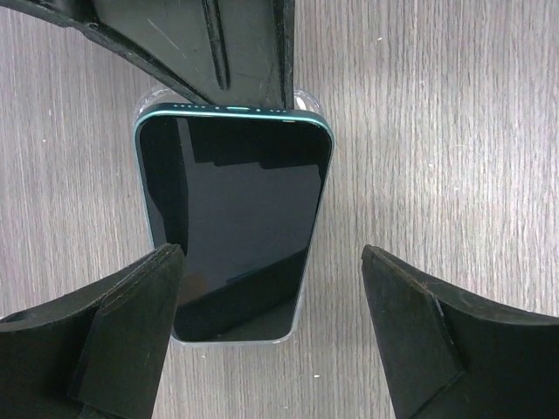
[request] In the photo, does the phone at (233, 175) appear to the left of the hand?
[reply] Yes.
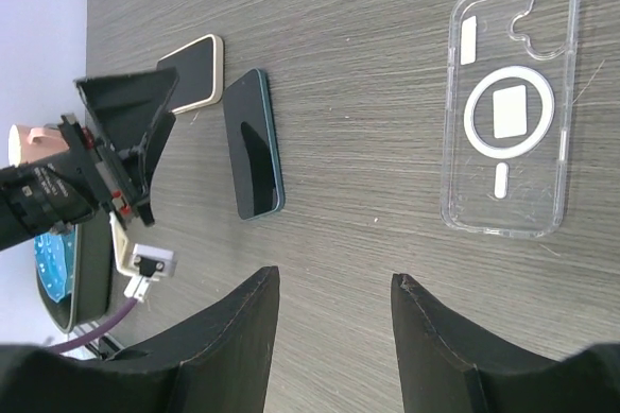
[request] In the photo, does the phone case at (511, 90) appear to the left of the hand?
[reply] No.
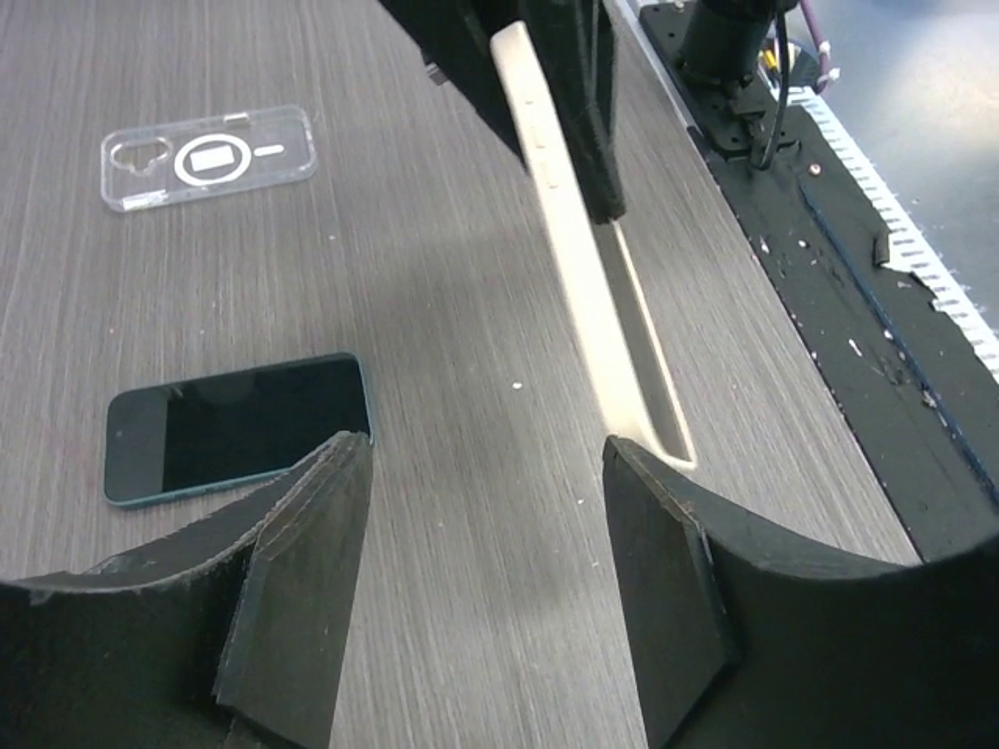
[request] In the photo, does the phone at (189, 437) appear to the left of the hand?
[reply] Yes.
